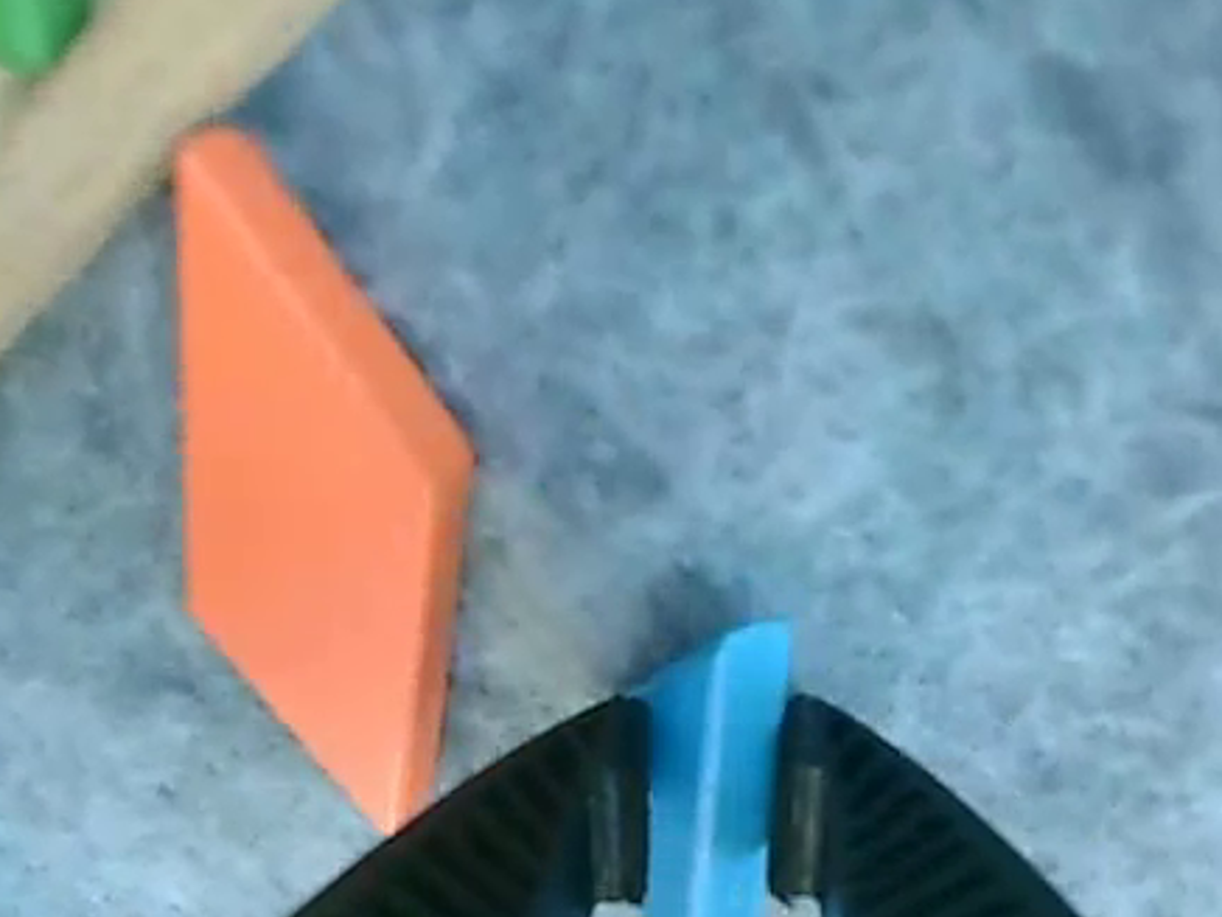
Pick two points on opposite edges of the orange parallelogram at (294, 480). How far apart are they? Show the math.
Real size ≈ 2.6 cm
Edge pixels: (184, 483), (472, 476)
Size in the image = √((472 - 184)² + (483 - 476)²) = 288 px
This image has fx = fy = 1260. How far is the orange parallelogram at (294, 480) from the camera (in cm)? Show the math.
Distance = focal length × real size / size in the image = 1260 × 2.6 / 288 = 11.4 cm
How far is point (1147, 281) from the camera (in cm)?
10.3
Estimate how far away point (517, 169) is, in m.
0.11
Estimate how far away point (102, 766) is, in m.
0.15
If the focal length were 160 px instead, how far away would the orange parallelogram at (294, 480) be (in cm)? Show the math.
Distance = focal length × real size / size in the image = 160 × 2.6 / 288 = 1.4 cm
